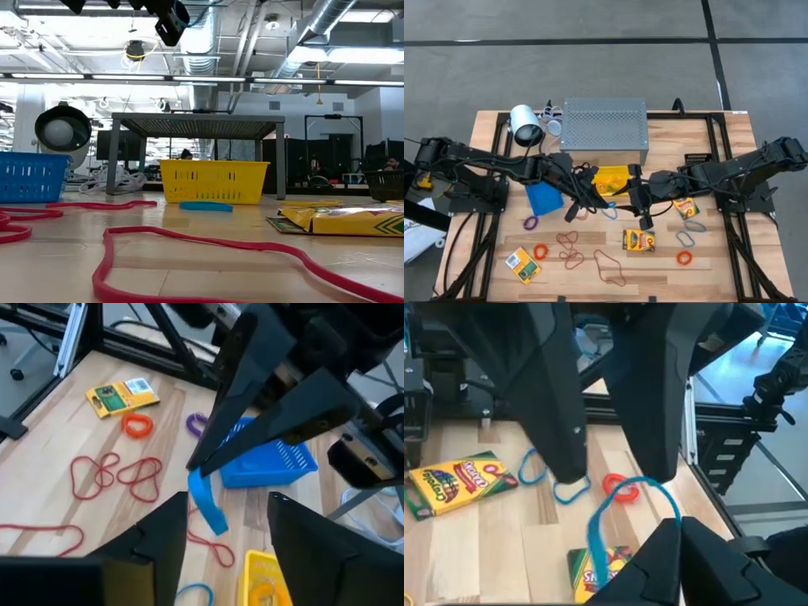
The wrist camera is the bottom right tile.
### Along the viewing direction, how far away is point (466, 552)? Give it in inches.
About 15 in.

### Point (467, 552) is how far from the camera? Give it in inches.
About 15 in.

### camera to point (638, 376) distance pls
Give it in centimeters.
About 14 cm.

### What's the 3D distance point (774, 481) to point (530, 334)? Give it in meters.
About 2.31 m.

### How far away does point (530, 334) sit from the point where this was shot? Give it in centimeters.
About 10 cm.

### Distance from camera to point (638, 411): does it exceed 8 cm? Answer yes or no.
Yes.

